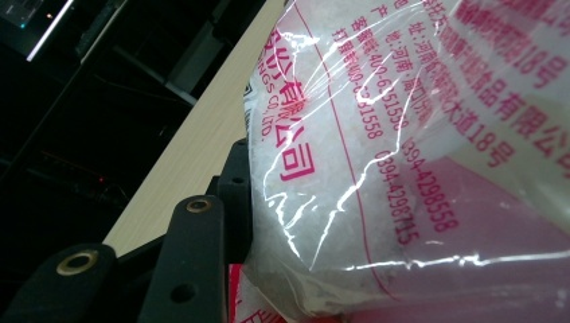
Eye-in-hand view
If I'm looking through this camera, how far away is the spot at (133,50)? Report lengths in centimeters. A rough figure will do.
142

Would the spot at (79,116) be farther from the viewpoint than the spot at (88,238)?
Yes.

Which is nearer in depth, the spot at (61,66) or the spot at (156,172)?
spot at (156,172)

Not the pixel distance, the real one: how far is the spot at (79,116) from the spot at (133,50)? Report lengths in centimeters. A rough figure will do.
43

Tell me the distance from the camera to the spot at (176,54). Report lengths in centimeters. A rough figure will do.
156

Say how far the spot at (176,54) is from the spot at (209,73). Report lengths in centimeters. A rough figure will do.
19

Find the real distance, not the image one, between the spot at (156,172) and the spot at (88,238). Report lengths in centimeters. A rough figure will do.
109

